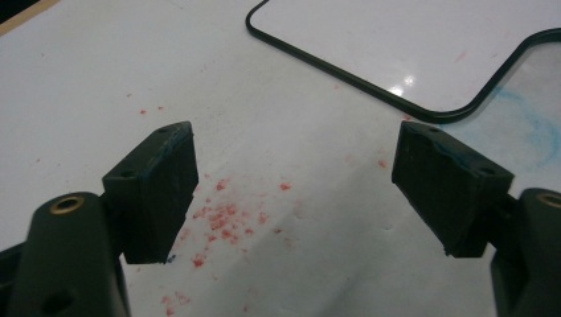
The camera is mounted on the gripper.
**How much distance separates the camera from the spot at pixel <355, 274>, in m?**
Approx. 0.111 metres

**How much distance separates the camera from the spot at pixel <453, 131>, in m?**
Approx. 0.132 metres

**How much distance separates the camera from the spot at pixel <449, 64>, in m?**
Approx. 0.149 metres

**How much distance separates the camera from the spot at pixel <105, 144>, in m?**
Approx. 0.177 metres

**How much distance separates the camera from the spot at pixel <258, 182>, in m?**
Approx. 0.141 metres

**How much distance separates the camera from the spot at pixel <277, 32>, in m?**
Approx. 0.194 metres

